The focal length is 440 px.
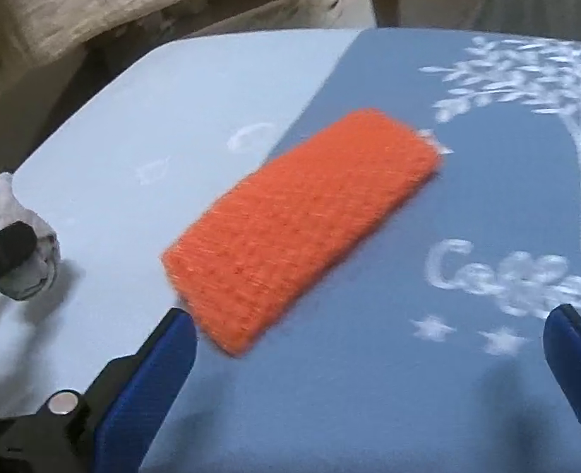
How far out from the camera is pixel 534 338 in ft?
0.435

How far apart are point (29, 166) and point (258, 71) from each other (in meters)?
0.237

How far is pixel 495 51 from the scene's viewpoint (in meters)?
0.246

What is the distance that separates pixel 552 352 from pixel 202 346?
0.433 feet

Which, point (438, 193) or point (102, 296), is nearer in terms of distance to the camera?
point (438, 193)

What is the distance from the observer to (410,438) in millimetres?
127

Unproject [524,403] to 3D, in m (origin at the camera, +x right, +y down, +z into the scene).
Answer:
(0.074, 0.058, 0.120)

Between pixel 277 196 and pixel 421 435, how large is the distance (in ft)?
0.374

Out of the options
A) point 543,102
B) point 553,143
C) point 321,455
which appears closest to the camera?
point 321,455

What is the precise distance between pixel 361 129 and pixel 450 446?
0.147m

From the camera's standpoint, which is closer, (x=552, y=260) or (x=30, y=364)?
(x=552, y=260)

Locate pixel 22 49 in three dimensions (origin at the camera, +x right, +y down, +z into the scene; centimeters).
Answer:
(-41.9, -25.5, 51.7)

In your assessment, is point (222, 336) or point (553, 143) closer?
point (222, 336)

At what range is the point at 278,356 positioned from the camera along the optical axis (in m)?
0.163

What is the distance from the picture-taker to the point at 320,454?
134mm

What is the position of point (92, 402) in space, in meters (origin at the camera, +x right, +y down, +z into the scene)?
(-0.043, 0.035, 0.080)

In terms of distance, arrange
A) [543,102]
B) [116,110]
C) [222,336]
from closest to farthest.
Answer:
[222,336], [543,102], [116,110]

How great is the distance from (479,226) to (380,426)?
9.3 cm

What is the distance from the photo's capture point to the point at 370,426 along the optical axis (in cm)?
13.5

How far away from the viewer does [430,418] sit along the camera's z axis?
12.9 cm

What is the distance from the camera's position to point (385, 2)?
23.13 inches

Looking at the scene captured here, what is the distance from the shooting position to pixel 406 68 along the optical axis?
265 mm

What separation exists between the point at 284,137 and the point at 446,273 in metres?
0.133
